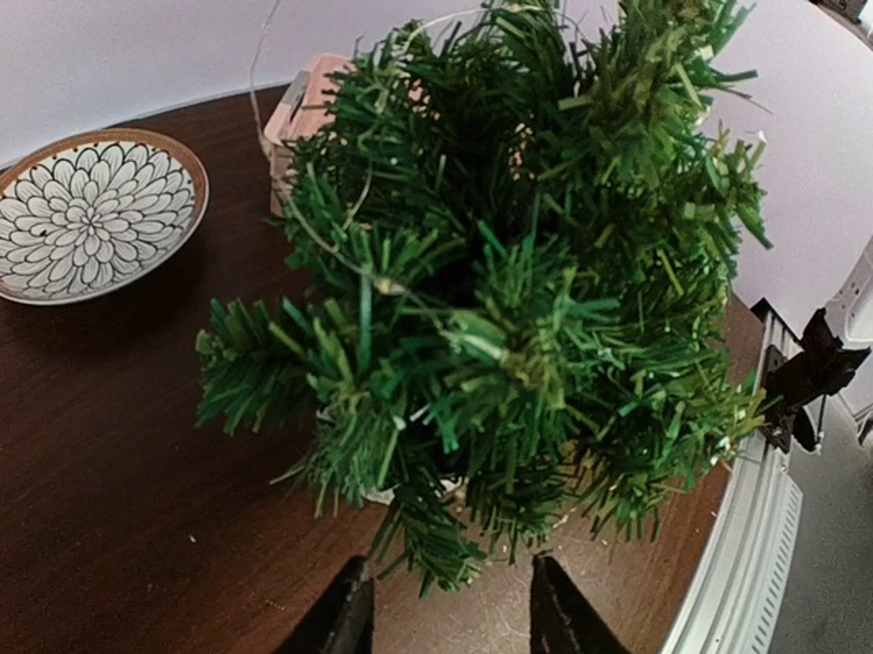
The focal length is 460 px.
To reach the patterned plate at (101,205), the hand has to go left.
The estimated depth of the patterned plate from the camera is 29.9 cm.
From the hand camera's perspective, the patterned plate is offset from the gripper centerline by 6.8 cm up.
